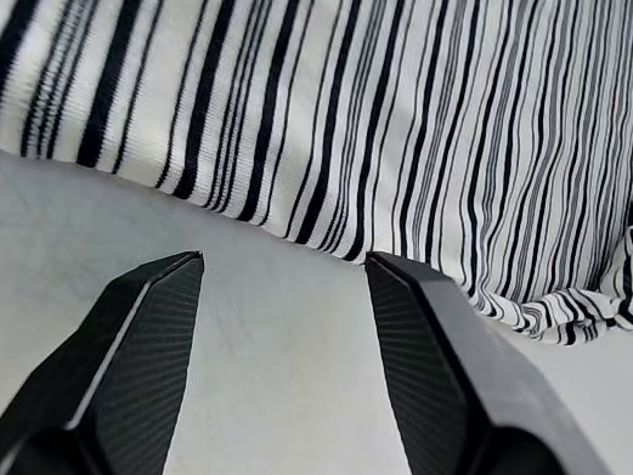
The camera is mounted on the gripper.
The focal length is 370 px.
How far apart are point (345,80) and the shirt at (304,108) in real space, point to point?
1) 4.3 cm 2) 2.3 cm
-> 2)
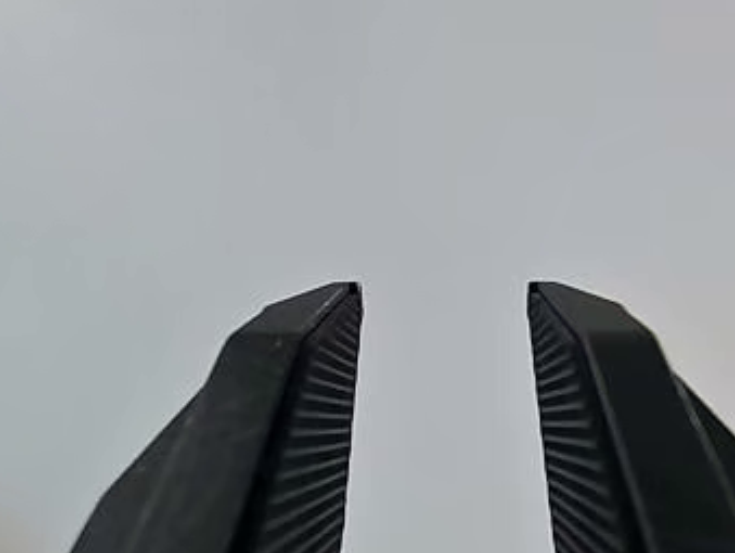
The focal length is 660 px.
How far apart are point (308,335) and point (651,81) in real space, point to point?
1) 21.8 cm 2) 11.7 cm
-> 1)
